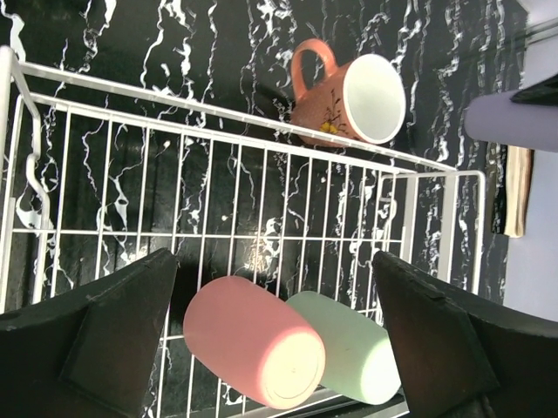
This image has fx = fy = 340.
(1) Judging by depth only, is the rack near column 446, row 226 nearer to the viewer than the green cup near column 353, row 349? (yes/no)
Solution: No
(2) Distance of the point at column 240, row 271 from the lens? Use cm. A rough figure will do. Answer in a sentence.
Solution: The point at column 240, row 271 lies at roughly 36 centimeters from the camera.
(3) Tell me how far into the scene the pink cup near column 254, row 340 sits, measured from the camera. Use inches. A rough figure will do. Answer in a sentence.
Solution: The pink cup near column 254, row 340 sits 8 inches from the camera.
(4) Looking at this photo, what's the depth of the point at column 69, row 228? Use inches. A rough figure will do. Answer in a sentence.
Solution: The point at column 69, row 228 sits 11 inches from the camera.
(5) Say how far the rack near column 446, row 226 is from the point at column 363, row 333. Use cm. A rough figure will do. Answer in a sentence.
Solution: Measured point to point, the rack near column 446, row 226 and the point at column 363, row 333 are 18 centimeters apart.
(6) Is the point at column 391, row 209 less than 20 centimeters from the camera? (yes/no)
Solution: No
